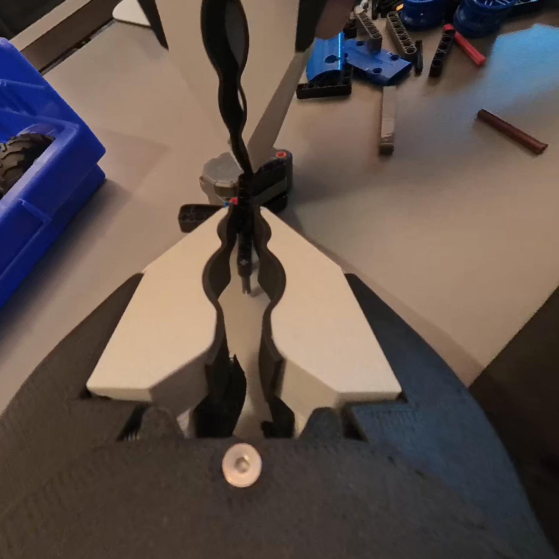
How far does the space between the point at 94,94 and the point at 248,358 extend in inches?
12.35

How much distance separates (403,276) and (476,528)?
12.4 centimetres

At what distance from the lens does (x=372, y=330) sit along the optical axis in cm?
8.1

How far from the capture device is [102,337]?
72 mm

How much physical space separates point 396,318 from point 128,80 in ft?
1.126

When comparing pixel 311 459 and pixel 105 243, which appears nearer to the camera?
pixel 311 459

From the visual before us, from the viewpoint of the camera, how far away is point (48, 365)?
2.58 inches

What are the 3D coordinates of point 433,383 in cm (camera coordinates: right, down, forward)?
(3.0, 2.1, 7.2)

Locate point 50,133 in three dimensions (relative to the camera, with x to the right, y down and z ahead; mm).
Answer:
(-173, -110, 209)

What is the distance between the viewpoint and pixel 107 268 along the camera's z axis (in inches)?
7.89

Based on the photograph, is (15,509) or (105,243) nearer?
(15,509)

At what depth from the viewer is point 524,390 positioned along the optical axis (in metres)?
0.128

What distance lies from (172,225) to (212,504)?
182mm

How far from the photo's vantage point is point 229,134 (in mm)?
139

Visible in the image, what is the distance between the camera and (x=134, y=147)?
24.3cm

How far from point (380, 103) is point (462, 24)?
0.078 meters

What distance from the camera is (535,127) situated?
18.3 cm

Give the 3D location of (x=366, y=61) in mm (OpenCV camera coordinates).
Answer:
(60, -156, 217)

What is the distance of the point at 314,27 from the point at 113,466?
131mm

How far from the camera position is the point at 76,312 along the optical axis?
0.191m
